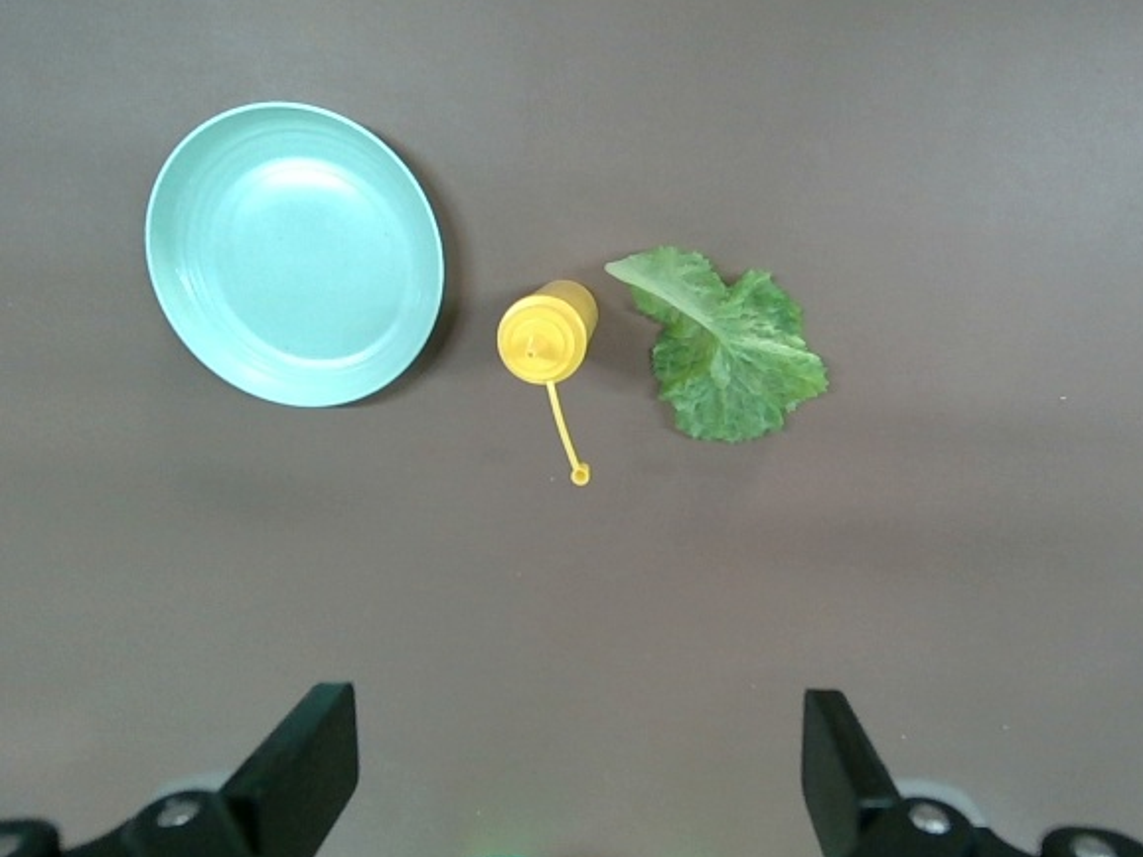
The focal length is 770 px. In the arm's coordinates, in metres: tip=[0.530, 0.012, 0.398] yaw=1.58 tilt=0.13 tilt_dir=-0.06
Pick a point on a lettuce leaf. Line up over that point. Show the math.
Lettuce leaf: at (735, 364)
Going straight down, the gripper lands at: (620, 377)
Error right in the picture ≈ 0.080 m
Error up in the picture ≈ 0.012 m
Picture right, in the arm's axes = (cos(yaw), sin(yaw)) = (cos(1.58), sin(1.58)) = (-0.009, 1.000)
Picture up, in the arm's axes = (-sin(yaw), cos(yaw)) = (-1.000, -0.009)
Move = error right * picture right + error up * picture up = 0.080 * (-0.009, 1.000) + 0.012 * (-1.000, -0.009) = (-0.013, 0.080) m
Target = tip + move = (0.530, 0.012) + (-0.013, 0.080) = (0.517, 0.092) m
Length of the move = sqrt((-0.013)^2 + 0.080^2) = 0.081 m
Lined up already (within 0.02 m)? 0.081 >= 0.02, so no
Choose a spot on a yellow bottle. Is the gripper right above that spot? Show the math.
Yellow bottle: at (545, 326)
Going straight down, the gripper lands at: (620, 377)
Error right in the picture ≈ -0.035 m
Error up in the picture ≈ 0.053 m
Picture right, in the arm's axes = (cos(yaw), sin(yaw)) = (cos(1.58), sin(1.58)) = (-0.009, 1.000)
Picture up, in the arm's axes = (-sin(yaw), cos(yaw)) = (-1.000, -0.009)
Move = error right * picture right + error up * picture up = -0.035 * (-0.009, 1.000) + 0.053 * (-1.000, -0.009) = (-0.053, -0.035) m
Target = tip + move = (0.530, 0.012) + (-0.053, -0.035) = (0.477, -0.023) m
Length of the move = sqrt((-0.053)^2 + (-0.035)^2) = 0.064 m
Lined up (within 0.02 m)? 0.064 >= 0.02, so no
